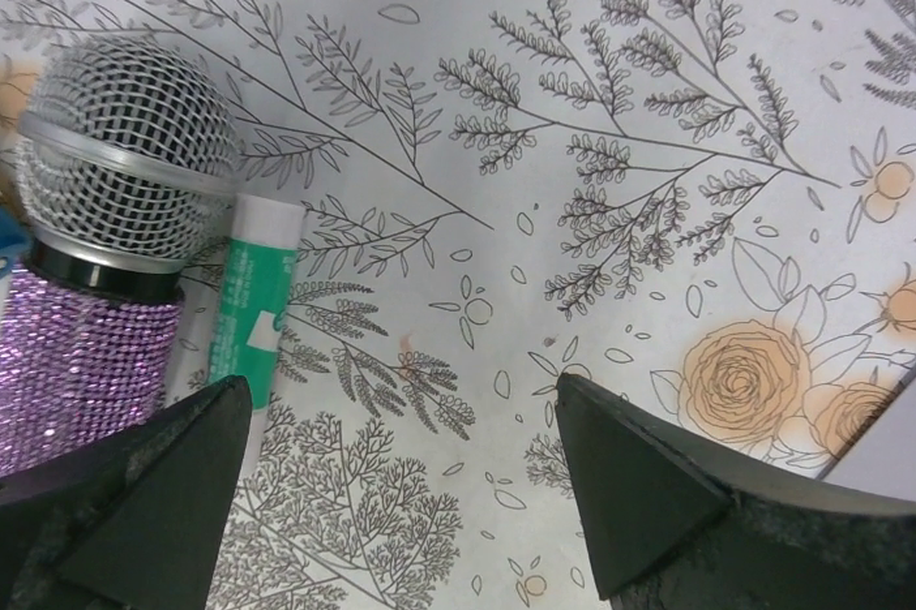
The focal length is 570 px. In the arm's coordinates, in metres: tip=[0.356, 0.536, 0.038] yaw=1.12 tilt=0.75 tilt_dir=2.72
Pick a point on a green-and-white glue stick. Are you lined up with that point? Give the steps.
Green-and-white glue stick: at (266, 228)
Going straight down, the gripper lands at: (405, 367)
Gap right in the image ≈ -0.036 m
Gap up in the image ≈ 0.043 m
Image right, in the arm's axes = (cos(yaw), sin(yaw)) = (cos(1.12), sin(1.12)) = (0.436, 0.900)
Image up, in the arm's axes = (-sin(yaw), cos(yaw)) = (-0.900, 0.436)
Move = gap right * image right + gap up * image up = -0.036 * (0.436, 0.900) + 0.043 * (-0.900, 0.436) = (-0.054, -0.014) m
New position = tip + move = (0.356, 0.536) + (-0.054, -0.014) = (0.302, 0.522) m
Distance to move = sqrt((-0.054)^2 + (-0.014)^2) = 0.056 m
Lined up (within 0.02 m)? 0.056 >= 0.02, so no
